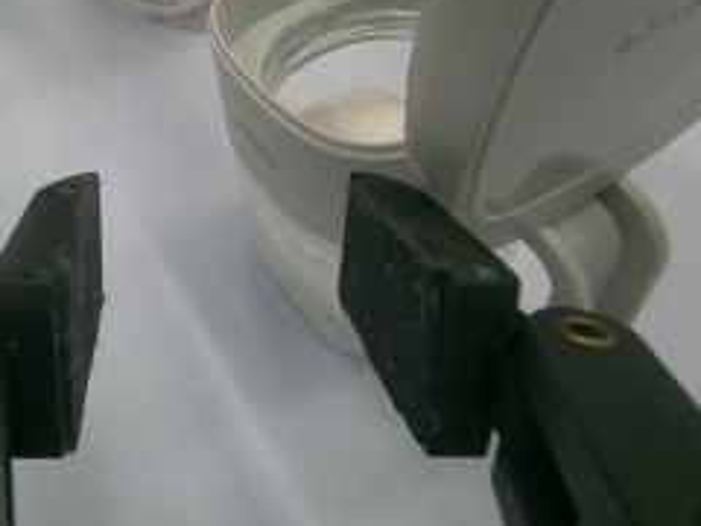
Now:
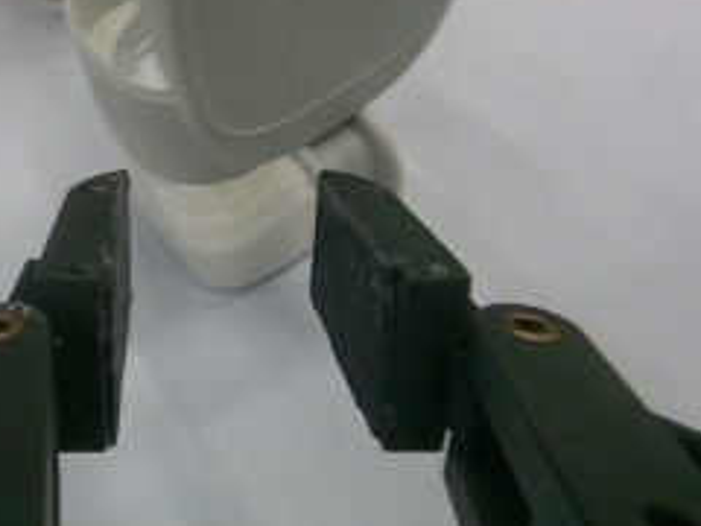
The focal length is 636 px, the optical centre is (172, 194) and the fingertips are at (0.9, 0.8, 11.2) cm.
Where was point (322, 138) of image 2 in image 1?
[566, 214]
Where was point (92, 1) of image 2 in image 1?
[240, 6]
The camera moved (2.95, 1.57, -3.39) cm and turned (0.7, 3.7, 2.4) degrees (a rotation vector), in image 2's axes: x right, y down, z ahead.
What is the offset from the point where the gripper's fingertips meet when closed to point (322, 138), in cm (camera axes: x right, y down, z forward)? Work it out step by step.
Same point in image 1: (566, 214)
Lens distortion: small
Corrected for the turn = (566, 214) rotated by (-0.7, -3.7, -2.4) degrees = (512, 206)
Shift in x = 512 − 322 = 190 px
Pixels from centre = 512 − 172 = 340 px
Depth = (focal length × move right − pixels from centre × move ahead) ÷ shift = (636 × 2.95 − 340 × (-3.39)) ÷ 190 = (1876.2 − (-1152.6)) ÷ 190 = 3028.8 ÷ 190 = 15.9 cm
Right of the camera = (x − centre x) × depth ÷ focal length = (322 − 172) × 15.9 ÷ 636 = 3.8 cm
Down from the camera = (y − centre y) × depth ÷ focal length = (138 − 194) × 15.9 ÷ 636 = -1.4 cm
Offset = (right, down, depth) − fingertips = (3.8, -1.4, 15.9) − (0.9, 0.8, 11.2) = (2.9, -2.2, 4.7) cm
Between the fingers? no
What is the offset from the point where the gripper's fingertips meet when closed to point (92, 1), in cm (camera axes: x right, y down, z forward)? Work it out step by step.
Same point in image 1: (240, 6)
Lens distortion: small
Corrected for the turn = (240, 6) rotated by (-0.7, -3.7, -2.4) degrees = (191, 13)
Shift in x = 191 − 92 = 99 px
Pixels from centre = 191 − 172 = 19 px
Depth = (focal length × move right − pixels from centre × move ahead) ÷ shift = (636 × 2.95 − 19 × (-3.39)) ÷ 99 = (1876.2 − (-64.41)) ÷ 99 = 1940.61 ÷ 99 = 19.6 cm
Right of the camera = (x − centre x) × depth ÷ focal length = (92 − 172) × 19.6 ÷ 636 = -2.5 cm
Down from the camera = (y − centre y) × depth ÷ focal length = (1 − 194) × 19.6 ÷ 636 = -5.9 cm
Offset = (right, down, depth) − fingertips = (-2.5, -5.9, 19.6) − (0.9, 0.8, 11.2) = (-3.4, -6.7, 8.4) cm
Between the fingers? no
